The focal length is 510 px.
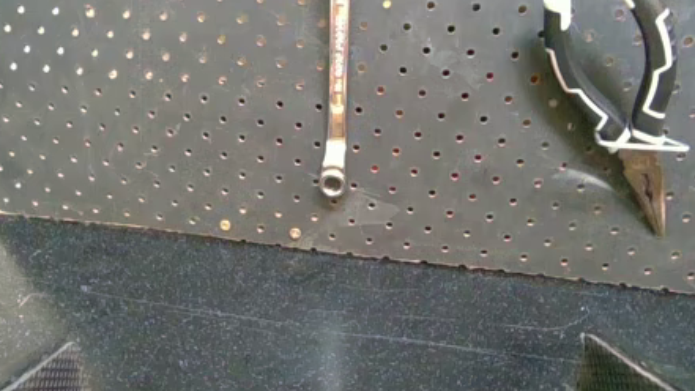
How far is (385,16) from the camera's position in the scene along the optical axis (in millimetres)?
307

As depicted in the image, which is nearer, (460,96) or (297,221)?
(460,96)

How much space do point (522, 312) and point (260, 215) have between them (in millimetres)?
186

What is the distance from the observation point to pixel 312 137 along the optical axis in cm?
34.0

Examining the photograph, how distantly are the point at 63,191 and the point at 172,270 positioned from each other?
117 millimetres

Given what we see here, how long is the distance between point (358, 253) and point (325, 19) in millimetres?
161

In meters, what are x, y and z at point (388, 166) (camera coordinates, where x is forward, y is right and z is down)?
(0.341, 0.027, -0.019)

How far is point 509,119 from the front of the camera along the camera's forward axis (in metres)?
0.321

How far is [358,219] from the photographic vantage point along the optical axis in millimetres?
358

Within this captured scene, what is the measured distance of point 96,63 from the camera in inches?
13.37

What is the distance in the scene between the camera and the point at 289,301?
32.6cm

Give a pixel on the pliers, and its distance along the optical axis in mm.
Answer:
[654,89], 278 mm

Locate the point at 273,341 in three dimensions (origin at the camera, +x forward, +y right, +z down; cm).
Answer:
(29.9, -4.4, 8.5)

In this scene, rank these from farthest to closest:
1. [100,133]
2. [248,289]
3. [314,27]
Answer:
[100,133], [248,289], [314,27]

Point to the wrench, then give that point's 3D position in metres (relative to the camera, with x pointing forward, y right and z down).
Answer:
(336,54), at (0.310, -0.007, -0.086)

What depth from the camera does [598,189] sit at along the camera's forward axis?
330 millimetres

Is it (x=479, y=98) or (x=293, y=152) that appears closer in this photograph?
(x=479, y=98)

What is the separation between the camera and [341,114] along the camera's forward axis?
12.83 inches

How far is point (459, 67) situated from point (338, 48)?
0.245 feet
